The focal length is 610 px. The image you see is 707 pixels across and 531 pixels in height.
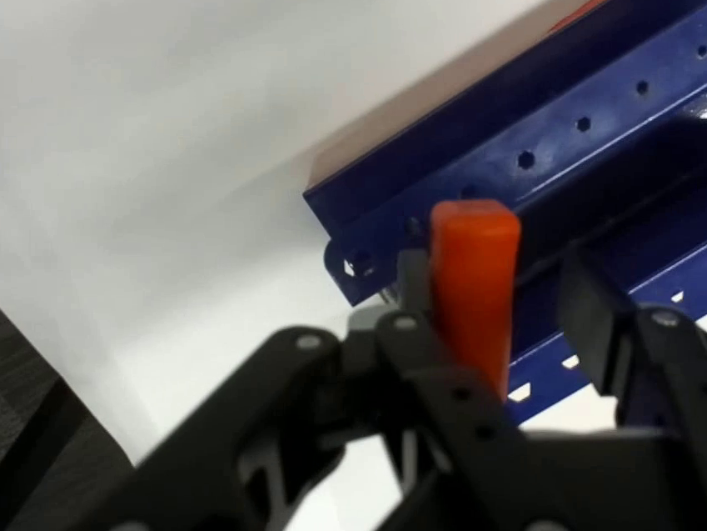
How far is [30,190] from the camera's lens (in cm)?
27.8

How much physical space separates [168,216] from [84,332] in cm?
6.6

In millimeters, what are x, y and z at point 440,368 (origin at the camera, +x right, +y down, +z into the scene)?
(15, 18, 103)

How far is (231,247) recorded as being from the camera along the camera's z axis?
0.936 ft

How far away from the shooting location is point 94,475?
49.51 inches

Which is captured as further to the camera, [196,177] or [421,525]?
[196,177]

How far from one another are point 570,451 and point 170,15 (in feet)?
0.81

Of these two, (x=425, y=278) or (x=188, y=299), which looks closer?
(x=425, y=278)

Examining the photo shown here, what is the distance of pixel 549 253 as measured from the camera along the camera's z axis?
0.27 meters

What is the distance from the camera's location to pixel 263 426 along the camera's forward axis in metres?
0.10

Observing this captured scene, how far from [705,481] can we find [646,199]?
0.708ft

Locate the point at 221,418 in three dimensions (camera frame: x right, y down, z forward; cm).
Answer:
(-2.1, 2.4, 9.8)

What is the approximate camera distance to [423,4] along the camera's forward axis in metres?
0.26

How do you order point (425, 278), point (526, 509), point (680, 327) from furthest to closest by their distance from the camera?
point (425, 278) > point (680, 327) > point (526, 509)

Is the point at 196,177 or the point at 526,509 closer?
the point at 526,509

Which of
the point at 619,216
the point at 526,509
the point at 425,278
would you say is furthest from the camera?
the point at 619,216

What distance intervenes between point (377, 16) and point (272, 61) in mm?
49

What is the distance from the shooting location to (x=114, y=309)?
0.944 ft

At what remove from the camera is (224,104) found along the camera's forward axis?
27.4 cm

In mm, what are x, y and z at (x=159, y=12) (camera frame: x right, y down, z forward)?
(-81, -106, 267)

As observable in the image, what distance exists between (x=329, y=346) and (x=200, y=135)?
0.18 meters

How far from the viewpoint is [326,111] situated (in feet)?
0.90
